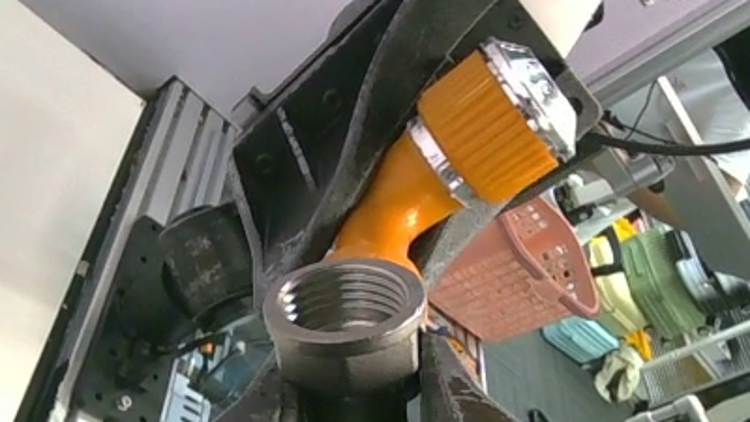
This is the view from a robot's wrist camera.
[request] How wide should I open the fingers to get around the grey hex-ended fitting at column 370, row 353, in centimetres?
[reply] Looks like 2.2 cm.
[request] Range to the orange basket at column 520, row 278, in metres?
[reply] Close to 0.971 m.
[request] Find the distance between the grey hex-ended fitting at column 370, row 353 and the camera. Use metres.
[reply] The camera is 0.106 m from the grey hex-ended fitting at column 370, row 353.
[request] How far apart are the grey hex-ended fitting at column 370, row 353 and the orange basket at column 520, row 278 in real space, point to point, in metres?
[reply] approx 0.886 m
